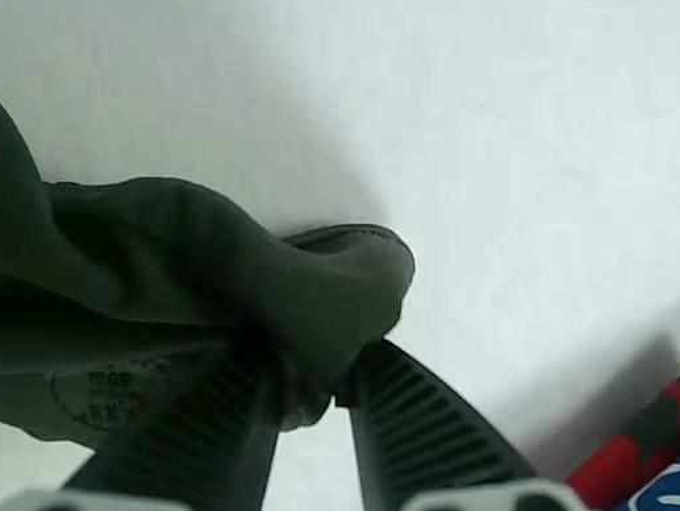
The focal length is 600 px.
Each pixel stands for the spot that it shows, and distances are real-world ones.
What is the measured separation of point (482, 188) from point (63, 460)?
0.171 meters

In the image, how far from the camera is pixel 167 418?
3.80 inches

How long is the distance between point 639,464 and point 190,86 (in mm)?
195

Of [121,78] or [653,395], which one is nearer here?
[121,78]

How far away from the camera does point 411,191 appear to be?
204 millimetres

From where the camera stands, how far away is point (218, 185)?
0.640 feet

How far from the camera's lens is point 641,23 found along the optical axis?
0.203 metres

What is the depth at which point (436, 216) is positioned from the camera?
0.678 feet

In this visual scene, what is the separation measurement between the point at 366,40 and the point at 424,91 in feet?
0.083

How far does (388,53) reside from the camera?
194 mm

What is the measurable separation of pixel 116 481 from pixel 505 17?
0.180 meters

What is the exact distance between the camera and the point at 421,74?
197 millimetres

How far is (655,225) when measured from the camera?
8.56 inches

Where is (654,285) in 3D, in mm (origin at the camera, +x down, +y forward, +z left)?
(11, 222, -116)

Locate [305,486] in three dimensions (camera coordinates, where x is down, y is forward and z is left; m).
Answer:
(0.084, 0.219, 0.012)

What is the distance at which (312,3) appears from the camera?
0.617 feet

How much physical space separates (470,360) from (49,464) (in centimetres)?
15.1

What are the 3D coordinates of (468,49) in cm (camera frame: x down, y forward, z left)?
(-6.8, 19.7, -4.3)

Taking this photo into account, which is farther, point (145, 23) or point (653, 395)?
point (653, 395)

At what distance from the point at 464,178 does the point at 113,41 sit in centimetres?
12.2
